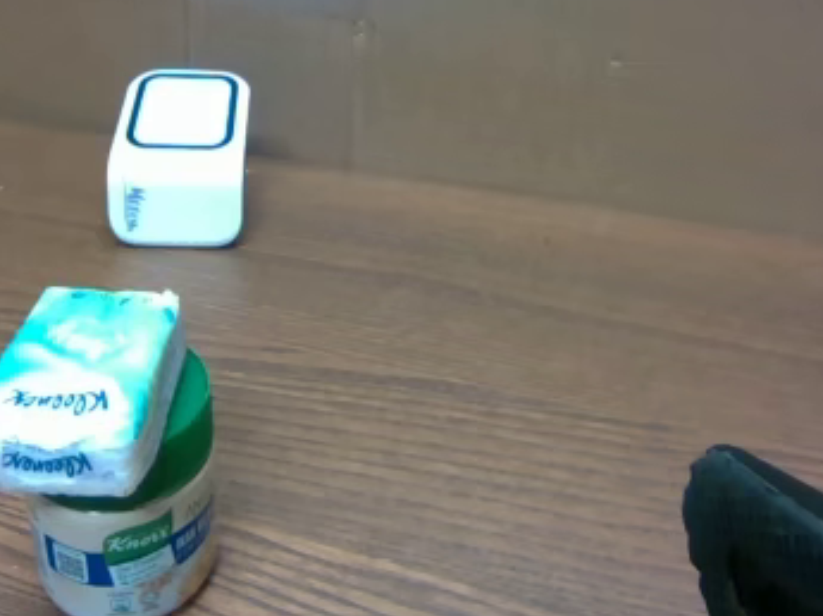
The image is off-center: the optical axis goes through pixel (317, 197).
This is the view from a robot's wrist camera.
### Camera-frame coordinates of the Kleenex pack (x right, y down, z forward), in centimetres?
(-7.0, 6.2, 21.1)

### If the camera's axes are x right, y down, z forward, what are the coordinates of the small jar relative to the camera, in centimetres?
(-6.2, 11.4, 25.0)

